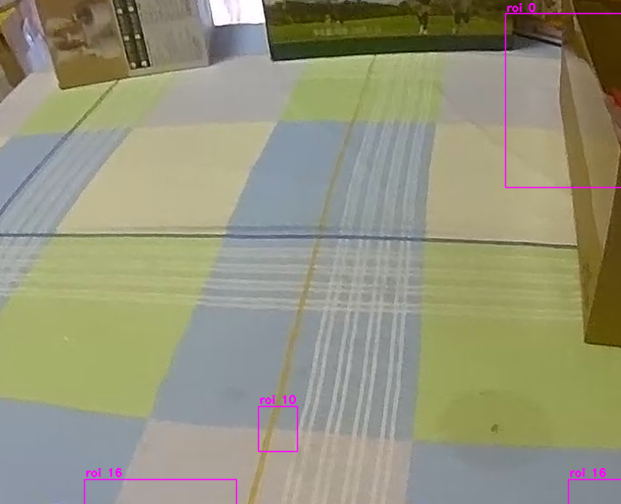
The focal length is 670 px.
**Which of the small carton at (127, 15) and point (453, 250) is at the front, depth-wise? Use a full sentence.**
Of point (453, 250) and the small carton at (127, 15), the one nearer the lens is point (453, 250).

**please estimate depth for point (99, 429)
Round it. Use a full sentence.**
Looking through the camera, point (99, 429) is about 14 in away.

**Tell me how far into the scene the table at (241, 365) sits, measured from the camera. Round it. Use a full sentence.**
The distance from the camera to the table at (241, 365) is 16 in.

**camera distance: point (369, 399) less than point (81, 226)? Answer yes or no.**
yes

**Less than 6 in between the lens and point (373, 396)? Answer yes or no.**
no

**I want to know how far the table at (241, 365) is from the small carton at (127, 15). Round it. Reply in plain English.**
Straight-line distance, the table at (241, 365) to the small carton at (127, 15): 19 in.

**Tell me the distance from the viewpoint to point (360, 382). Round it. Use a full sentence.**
Looking through the camera, point (360, 382) is about 15 in away.

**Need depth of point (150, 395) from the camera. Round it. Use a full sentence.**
Point (150, 395) lies at roughly 15 in from the camera.

